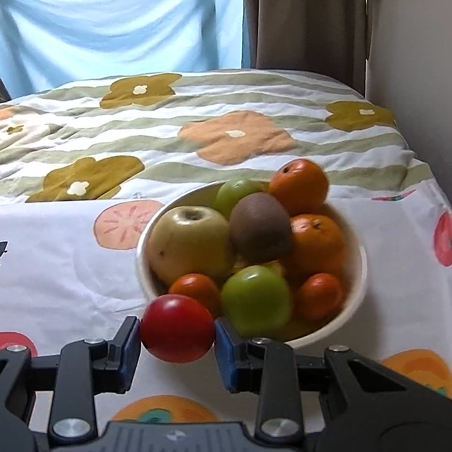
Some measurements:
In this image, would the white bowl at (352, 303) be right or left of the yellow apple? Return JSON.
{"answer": "right"}
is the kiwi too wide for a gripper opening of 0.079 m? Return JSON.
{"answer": false}
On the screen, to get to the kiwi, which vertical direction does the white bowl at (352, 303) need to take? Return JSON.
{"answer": "up"}
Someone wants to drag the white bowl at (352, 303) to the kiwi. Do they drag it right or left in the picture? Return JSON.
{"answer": "left"}
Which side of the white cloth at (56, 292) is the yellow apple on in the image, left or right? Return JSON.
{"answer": "right"}
